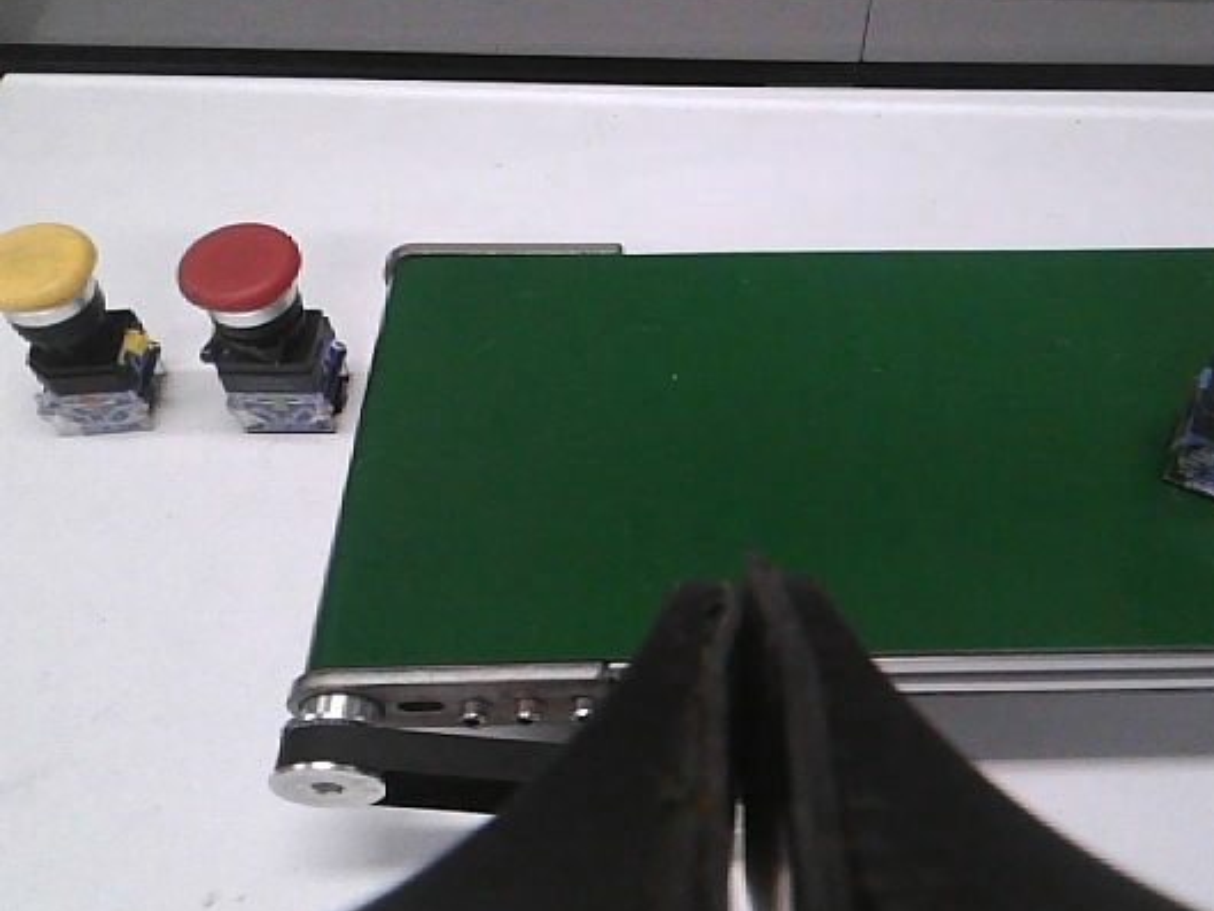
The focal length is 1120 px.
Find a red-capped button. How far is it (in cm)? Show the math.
Pixel: (242, 267)
Endpoints: (180, 267), (299, 267)
Size in pixels = 299 − 180 = 119 px
Actual size ≈ 3.7 cm
Depth = focal length × actual size / size in pixels = 1120 × 3.7 / 119 = 34.8 cm
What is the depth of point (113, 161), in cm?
50.5
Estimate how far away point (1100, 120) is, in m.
0.544
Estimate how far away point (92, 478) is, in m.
0.401
